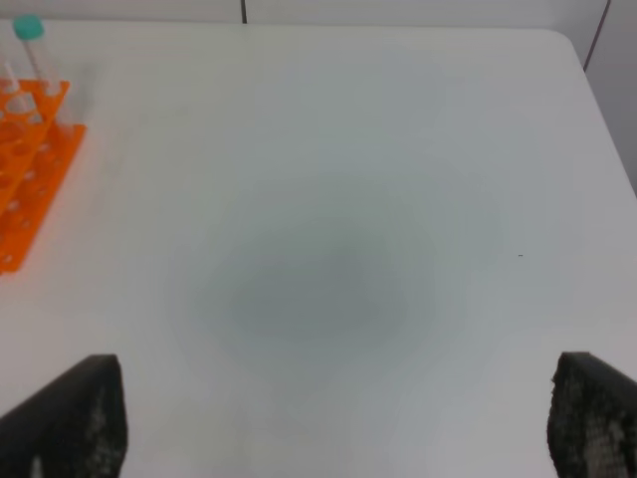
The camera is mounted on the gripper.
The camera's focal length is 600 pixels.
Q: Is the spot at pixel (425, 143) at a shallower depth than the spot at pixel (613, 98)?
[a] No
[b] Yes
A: b
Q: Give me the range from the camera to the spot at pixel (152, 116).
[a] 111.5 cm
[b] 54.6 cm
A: b
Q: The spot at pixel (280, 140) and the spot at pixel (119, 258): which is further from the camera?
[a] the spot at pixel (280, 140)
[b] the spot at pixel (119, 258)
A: a
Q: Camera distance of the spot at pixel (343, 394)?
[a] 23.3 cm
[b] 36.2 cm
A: b
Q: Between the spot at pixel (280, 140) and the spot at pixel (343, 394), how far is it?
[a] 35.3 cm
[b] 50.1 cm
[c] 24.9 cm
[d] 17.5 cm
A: c
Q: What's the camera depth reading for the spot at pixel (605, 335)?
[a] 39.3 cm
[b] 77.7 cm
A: a
